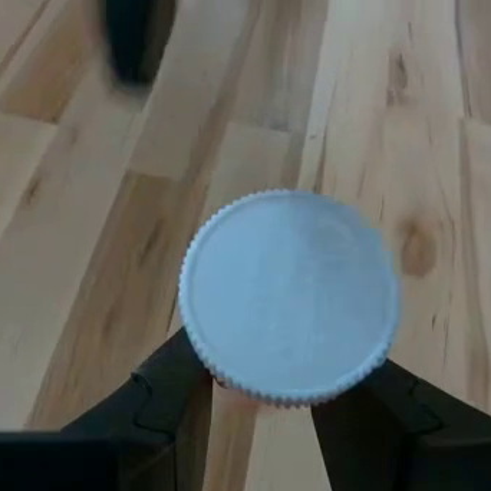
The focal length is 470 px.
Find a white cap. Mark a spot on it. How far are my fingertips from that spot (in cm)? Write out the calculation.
Where the fingertips would meet: at (267, 342), depth ~ 11.0 cm
White cap: at (289, 290), depth ~ 7.0 cm
Forward = object depth - fingertip depth = 7.0 - 11.0 = -4.0 cm
Right of the fingertips ~ 0.0 cm
Down from the fingertips ~ -1.5 cm
Total distance = sqrt(forward**2 + right**2 + down**2) = sqrt((-4.0)**2 + 0.0**2 + (-1.5)**2) = 4.3 cm
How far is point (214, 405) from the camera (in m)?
0.190
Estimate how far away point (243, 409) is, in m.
0.190
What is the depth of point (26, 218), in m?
0.222
